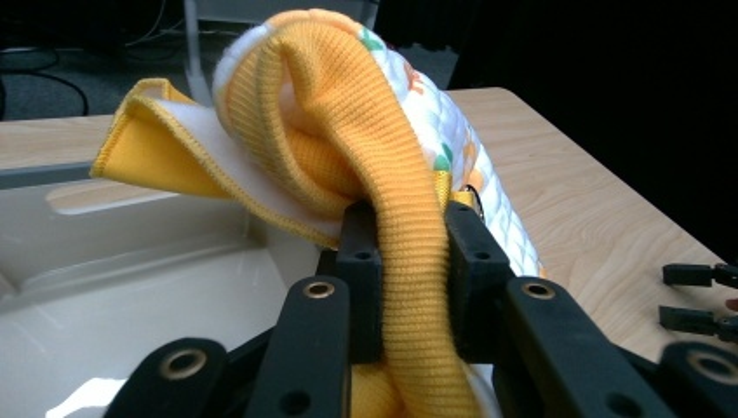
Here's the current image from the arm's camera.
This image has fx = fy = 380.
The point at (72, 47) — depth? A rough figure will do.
1.51 m
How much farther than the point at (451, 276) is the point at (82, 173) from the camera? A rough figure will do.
0.14 m
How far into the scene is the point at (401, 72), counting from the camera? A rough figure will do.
0.11 m
